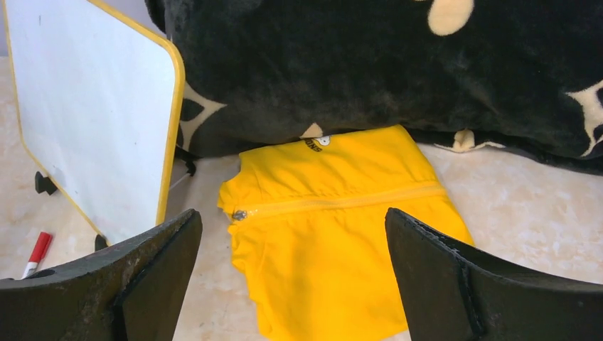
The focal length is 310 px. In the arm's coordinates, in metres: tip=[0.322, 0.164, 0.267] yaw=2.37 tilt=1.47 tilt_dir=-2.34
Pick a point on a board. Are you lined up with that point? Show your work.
Board: at (99, 69)
Spot straight below the gripper: (312, 301)
Offset right in the picture: about -0.193 m
Offset up in the picture: about 0.181 m
Picture right, in the arm's axes = (cos(yaw), sin(yaw)) = (cos(2.37), sin(2.37)) = (-0.717, 0.697)
Picture up, in the arm's axes = (-sin(yaw), cos(yaw)) = (-0.697, -0.717)
Move = offset right * picture right + offset up * picture up = -0.193 * (-0.717, 0.697) + 0.181 * (-0.697, -0.717) = (0.012, -0.264) m
Goal = tip + move = (0.322, 0.164) + (0.012, -0.264) = (0.334, -0.100) m
Length of the move = sqrt(0.012^2 + (-0.264)^2) = 0.264 m
Lined up (within 0.02 m)? 0.264 >= 0.02, so no
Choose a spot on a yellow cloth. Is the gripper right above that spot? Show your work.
Yellow cloth: at (311, 195)
Spot straight below the gripper: (312, 301)
Offset right in the picture: about 0.001 m
Offset up in the picture: about 0.117 m
Picture right, in the arm's axes = (cos(yaw), sin(yaw)) = (cos(2.37), sin(2.37)) = (-0.717, 0.697)
Picture up, in the arm's axes = (-sin(yaw), cos(yaw)) = (-0.697, -0.717)
Move = offset right * picture right + offset up * picture up = 0.001 * (-0.717, 0.697) + 0.117 * (-0.697, -0.717) = (-0.082, -0.083) m
Goal = tip + move = (0.322, 0.164) + (-0.082, -0.083) = (0.240, 0.081) m
Length of the move = sqrt((-0.082)^2 + (-0.083)^2) = 0.117 m
Lined up (within 0.02 m)? 0.117 >= 0.02, so no
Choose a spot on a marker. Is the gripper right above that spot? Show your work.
Marker: at (38, 252)
Spot straight below the gripper: (312, 301)
Offset right in the picture: about -0.369 m
Offset up in the picture: about 0.077 m
Picture right, in the arm's axes = (cos(yaw), sin(yaw)) = (cos(2.37), sin(2.37)) = (-0.717, 0.697)
Picture up, in the arm's axes = (-sin(yaw), cos(yaw)) = (-0.697, -0.717)
Move = offset right * picture right + offset up * picture up = -0.369 * (-0.717, 0.697) + 0.077 * (-0.697, -0.717) = (0.211, -0.312) m
Goal = tip + move = (0.322, 0.164) + (0.211, -0.312) = (0.533, -0.148) m
Length of the move = sqrt(0.211^2 + (-0.312)^2) = 0.377 m
Lined up (within 0.02 m)? 0.377 >= 0.02, so no
